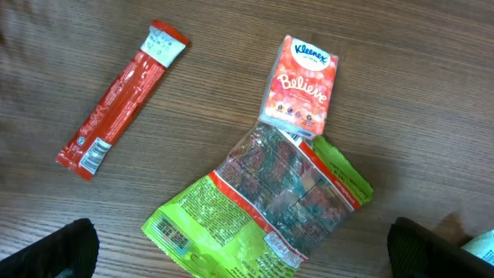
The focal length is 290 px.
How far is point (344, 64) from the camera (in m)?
0.28
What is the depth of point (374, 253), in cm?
30.4
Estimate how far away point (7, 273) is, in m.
0.06
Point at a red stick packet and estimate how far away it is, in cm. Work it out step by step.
Pixel: (83, 153)
Endpoints: (72, 170), (173, 28)
Size in pixels = √((173 - 72)² + (170 - 28)²) = 174 px
Physical size ≈ 15.2 cm
Distance from the camera = focal length · physical size / size in pixels = 290 · 15.2 / 174 = 25.3 cm
